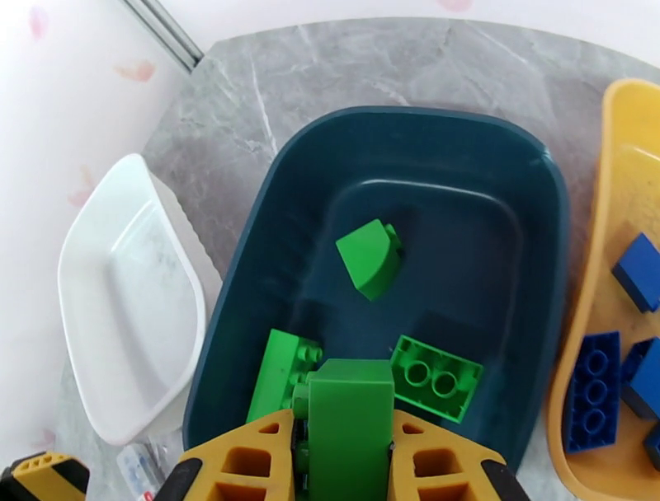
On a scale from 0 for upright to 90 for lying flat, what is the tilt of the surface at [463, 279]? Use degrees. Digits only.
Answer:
89
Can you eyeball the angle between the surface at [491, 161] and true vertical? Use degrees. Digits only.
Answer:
8
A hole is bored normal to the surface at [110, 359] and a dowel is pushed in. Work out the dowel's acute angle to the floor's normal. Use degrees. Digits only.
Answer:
85
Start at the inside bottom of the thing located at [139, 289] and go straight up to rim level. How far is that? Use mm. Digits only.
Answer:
63
